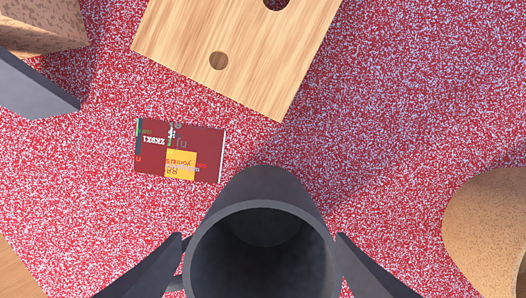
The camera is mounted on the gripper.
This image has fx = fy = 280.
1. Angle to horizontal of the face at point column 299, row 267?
88 deg
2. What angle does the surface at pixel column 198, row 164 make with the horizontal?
0 deg
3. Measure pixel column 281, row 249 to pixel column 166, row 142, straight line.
6.0 inches
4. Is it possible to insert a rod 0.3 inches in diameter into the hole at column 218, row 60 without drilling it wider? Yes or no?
yes
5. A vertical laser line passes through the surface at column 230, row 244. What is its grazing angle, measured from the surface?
3 deg
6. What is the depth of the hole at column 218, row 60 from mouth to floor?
0.4 inches
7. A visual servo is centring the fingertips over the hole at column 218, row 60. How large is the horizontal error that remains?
4.1 inches
